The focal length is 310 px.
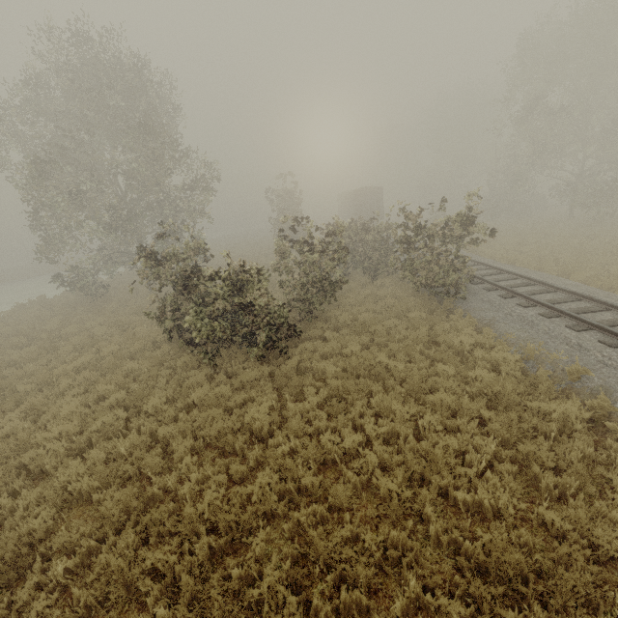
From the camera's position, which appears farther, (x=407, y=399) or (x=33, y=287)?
(x=33, y=287)

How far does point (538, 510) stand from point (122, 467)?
7797 millimetres

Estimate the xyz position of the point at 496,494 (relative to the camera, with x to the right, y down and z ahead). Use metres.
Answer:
(2.94, 2.91, 4.83)

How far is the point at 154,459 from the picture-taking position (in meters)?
6.63

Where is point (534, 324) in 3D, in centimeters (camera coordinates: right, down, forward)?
(694, 49, 952)

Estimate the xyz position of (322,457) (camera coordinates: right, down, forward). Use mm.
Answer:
(268, 3047, 6352)

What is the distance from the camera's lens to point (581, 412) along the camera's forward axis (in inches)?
239

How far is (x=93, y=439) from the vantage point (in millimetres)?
7422

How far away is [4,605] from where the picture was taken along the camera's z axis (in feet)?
14.3

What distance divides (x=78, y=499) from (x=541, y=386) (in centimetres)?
1001

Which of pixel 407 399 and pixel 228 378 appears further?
pixel 228 378

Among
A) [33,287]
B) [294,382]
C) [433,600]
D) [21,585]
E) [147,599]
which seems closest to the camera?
[433,600]

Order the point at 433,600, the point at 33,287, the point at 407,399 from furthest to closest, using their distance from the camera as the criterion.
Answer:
the point at 33,287, the point at 407,399, the point at 433,600

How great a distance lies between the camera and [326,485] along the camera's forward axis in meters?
5.73

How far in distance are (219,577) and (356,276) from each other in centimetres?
1506

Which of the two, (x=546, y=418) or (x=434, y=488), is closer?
(x=434, y=488)

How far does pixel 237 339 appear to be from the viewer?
11844 mm

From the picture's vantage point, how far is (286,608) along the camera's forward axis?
13.5 feet

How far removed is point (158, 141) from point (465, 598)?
20.3 metres

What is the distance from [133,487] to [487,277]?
49.4ft

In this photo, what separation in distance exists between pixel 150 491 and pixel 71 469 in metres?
1.94

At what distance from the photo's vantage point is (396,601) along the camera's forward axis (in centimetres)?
377
